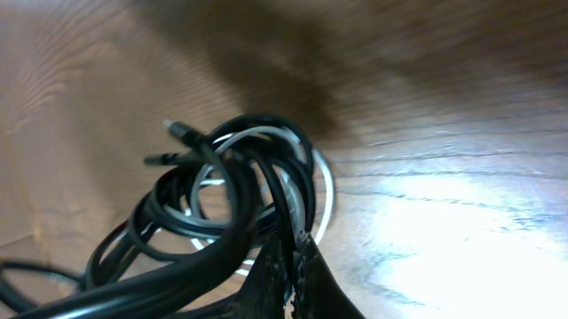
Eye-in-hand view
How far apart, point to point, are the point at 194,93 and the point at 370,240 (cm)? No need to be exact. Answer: 17 centimetres.
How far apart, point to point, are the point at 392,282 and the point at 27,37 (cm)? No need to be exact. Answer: 59 centimetres.
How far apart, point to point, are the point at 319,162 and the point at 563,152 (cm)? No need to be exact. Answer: 11 centimetres.
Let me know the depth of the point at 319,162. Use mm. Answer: 178 millimetres.
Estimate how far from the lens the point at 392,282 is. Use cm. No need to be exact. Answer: 17 centimetres.
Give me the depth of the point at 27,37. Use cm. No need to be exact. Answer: 44 centimetres.
